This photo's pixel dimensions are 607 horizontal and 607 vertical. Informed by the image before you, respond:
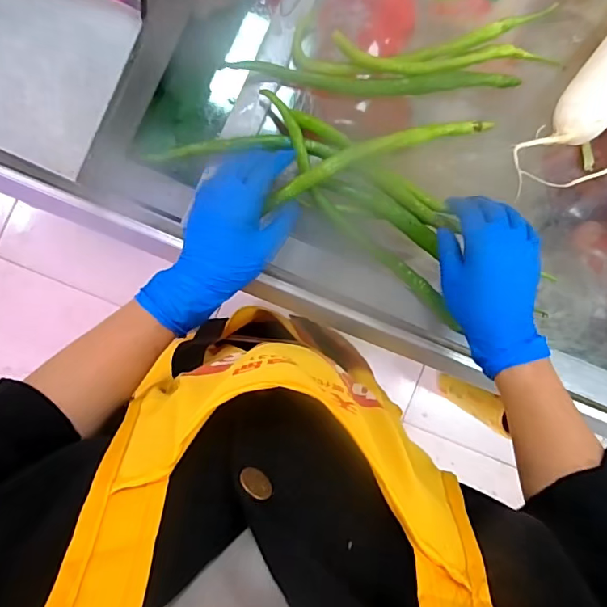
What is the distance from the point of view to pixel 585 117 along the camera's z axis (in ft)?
1.49

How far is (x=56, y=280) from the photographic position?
1306mm

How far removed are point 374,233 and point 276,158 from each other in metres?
0.12

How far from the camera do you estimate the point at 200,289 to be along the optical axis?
38.7 cm

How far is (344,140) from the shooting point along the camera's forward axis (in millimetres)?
465

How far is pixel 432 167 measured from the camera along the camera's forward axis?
1.944 ft

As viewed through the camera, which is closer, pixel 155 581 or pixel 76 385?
pixel 155 581

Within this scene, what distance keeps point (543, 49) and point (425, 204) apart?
39.6cm

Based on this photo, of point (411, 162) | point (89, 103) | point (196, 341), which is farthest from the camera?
point (411, 162)

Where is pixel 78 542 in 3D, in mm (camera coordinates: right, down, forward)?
(-86, 91, 191)

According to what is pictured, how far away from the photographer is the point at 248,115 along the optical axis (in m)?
0.47

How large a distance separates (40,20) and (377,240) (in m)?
0.34

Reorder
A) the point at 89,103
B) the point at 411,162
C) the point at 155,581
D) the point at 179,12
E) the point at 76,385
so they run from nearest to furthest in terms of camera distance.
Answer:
the point at 155,581, the point at 76,385, the point at 89,103, the point at 179,12, the point at 411,162

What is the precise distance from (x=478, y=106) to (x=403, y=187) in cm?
24.1

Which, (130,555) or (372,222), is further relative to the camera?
(372,222)

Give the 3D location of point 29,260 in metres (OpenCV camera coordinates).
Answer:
(-0.722, -0.120, 1.279)

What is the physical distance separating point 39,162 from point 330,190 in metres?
0.25

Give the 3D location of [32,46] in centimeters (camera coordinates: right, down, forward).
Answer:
(-21.8, -20.9, 38.2)

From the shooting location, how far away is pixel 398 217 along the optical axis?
45.8 centimetres

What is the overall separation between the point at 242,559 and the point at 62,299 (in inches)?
50.32

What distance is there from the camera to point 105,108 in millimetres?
394

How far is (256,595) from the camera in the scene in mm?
202

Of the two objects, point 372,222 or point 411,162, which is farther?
point 411,162
